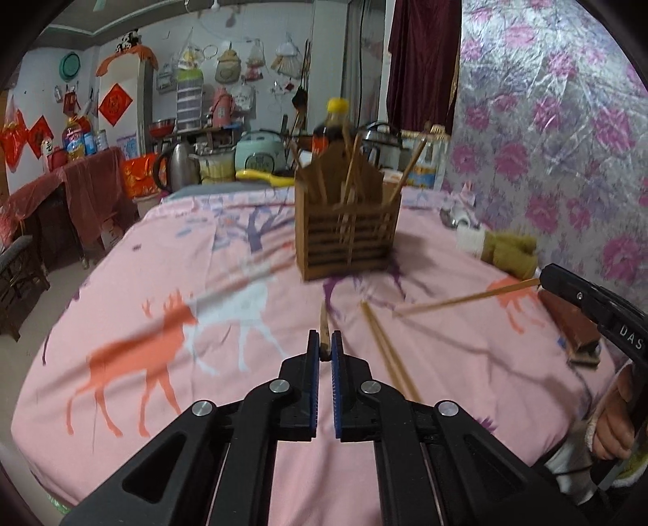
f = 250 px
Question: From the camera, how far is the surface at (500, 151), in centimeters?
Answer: 53.2

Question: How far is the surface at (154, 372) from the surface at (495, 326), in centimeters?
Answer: 44.2

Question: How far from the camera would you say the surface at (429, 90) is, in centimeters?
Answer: 76.9

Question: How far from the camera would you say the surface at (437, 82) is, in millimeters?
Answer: 631

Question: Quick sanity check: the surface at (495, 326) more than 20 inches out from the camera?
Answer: no

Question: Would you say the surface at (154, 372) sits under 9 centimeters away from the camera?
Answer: no

